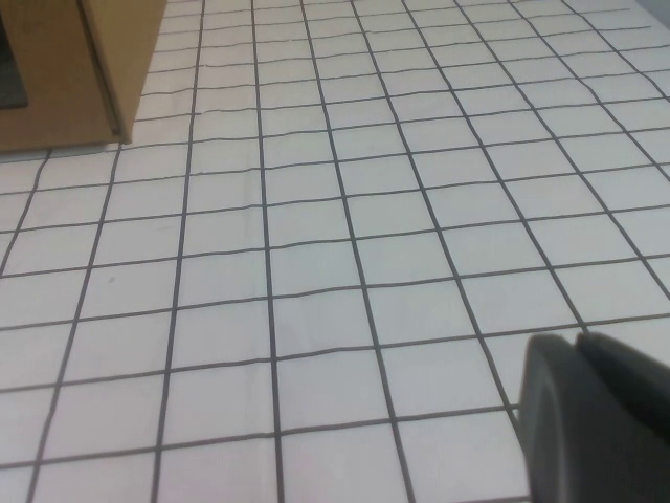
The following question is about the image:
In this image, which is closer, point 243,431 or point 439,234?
point 243,431

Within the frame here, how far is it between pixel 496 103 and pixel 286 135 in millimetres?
151

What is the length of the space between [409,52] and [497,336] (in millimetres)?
308

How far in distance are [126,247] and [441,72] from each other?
27.9cm

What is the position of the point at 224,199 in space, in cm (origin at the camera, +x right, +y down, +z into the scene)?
(-6.1, -3.5, 37.8)

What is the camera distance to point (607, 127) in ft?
1.37

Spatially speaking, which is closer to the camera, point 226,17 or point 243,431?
point 243,431

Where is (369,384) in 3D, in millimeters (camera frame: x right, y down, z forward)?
(18, 54, 271)

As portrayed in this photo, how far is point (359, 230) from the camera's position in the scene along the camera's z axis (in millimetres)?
350

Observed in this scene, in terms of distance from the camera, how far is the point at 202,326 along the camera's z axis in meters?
0.30

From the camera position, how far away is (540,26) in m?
0.54

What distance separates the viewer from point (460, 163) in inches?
15.48

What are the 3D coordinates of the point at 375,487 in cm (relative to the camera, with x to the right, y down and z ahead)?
(1.8, 8.5, 23.6)

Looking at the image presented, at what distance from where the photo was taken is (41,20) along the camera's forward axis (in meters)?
0.36

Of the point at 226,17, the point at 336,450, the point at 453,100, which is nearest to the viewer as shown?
the point at 336,450

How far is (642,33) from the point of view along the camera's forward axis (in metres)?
0.52

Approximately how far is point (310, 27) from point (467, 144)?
0.23 m

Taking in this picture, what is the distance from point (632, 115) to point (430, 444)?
294 mm

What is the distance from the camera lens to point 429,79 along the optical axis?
18.98 inches

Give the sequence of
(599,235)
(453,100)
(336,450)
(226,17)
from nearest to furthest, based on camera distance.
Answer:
(336,450) < (599,235) < (453,100) < (226,17)

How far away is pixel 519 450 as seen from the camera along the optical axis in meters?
0.24

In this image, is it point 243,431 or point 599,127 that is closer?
point 243,431

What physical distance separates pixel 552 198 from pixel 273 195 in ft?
0.53
